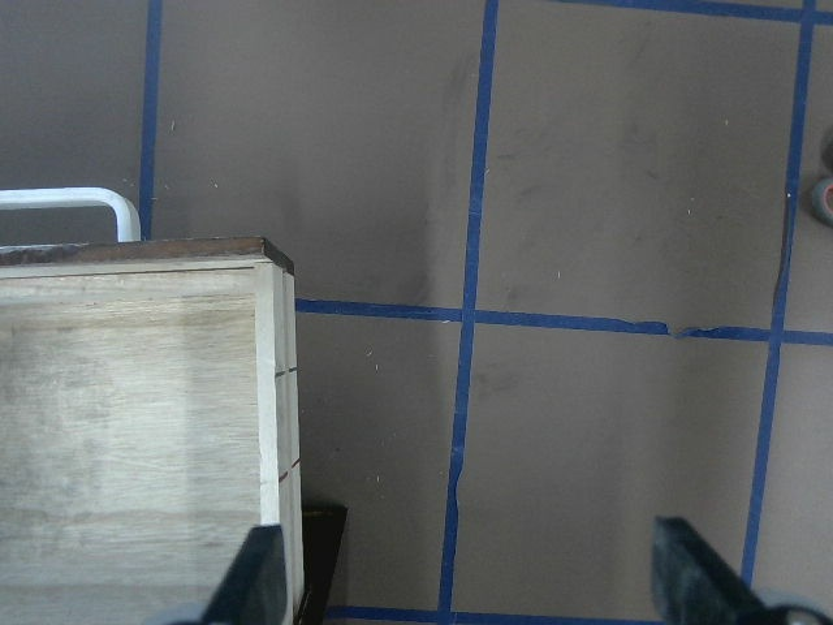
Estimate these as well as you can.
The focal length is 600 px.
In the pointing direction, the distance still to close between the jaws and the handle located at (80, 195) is 16 cm.
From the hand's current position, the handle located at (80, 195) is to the left.
